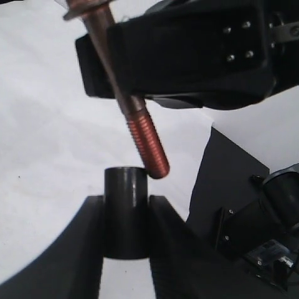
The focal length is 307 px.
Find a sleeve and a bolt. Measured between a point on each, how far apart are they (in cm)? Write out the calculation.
Sleeve: at (126, 212), depth ≈ 10.6 cm
Bolt: at (145, 141), depth ≈ 11.5 cm
Gap in the image plane ≈ 2.5 cm
Depth gap = 11.5 − 10.6 = 0.9 cm
Straight-line distance = √(gap in the image plane² + depth gap²) = √(2.5² + 0.9²) = 2.7 cm
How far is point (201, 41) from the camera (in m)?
0.12
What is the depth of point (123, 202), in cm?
10.7
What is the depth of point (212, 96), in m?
0.13
